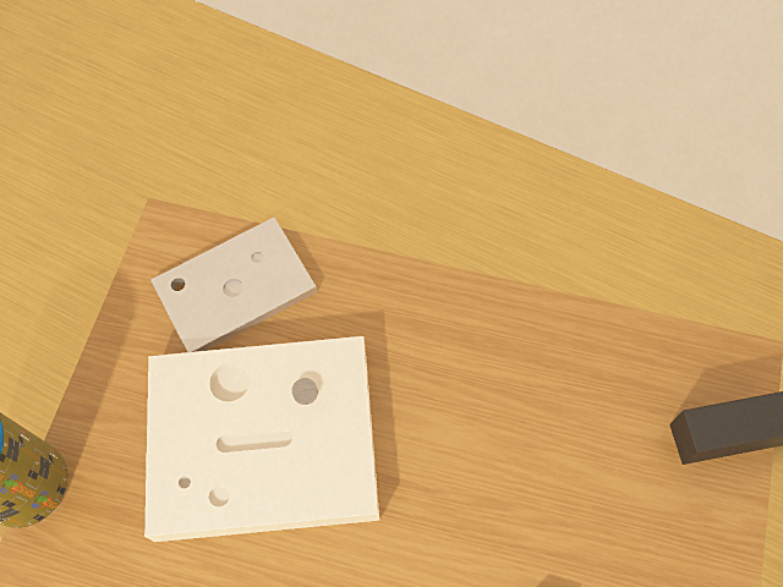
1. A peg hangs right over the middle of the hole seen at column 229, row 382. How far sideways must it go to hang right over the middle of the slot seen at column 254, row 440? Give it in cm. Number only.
5.0
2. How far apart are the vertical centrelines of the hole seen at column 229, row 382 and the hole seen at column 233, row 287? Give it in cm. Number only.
8.6
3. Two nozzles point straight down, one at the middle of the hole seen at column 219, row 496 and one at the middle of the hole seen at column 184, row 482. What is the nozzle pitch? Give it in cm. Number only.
2.8
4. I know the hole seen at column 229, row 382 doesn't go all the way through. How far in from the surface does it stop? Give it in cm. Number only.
0.9
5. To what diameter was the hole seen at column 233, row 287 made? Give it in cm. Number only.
1.6
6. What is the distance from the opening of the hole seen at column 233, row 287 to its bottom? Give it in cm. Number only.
0.4
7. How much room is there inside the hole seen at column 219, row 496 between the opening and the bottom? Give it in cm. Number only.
0.6
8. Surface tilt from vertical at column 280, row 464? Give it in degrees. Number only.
90
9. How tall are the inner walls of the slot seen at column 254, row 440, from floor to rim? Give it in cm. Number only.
0.6
